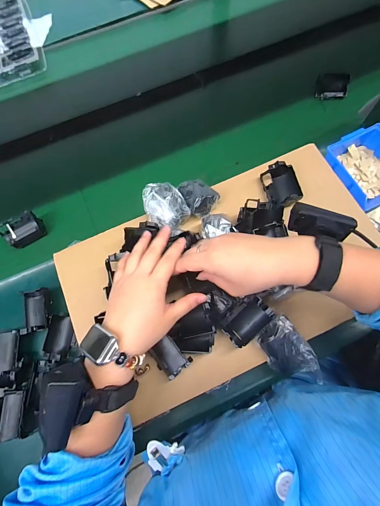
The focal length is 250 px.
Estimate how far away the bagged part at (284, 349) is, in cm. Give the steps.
Edges: (273, 316), (319, 371)
Actual size ≈ 9.7 cm
Size in pixels = √((319 - 273)² + (371 - 316)²) = 72 px
Depth = focal length · actual size / size in pixels = 250 · 9.7 / 72 = 33.7 cm
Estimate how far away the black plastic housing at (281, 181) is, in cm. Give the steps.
Edges: (273, 163), (289, 205)
Actual size ≈ 7.7 cm
Size in pixels = √((289 - 273)² + (205 - 163)²) = 45 px
Depth = focal length · actual size / size in pixels = 250 · 7.7 / 45 = 42.8 cm
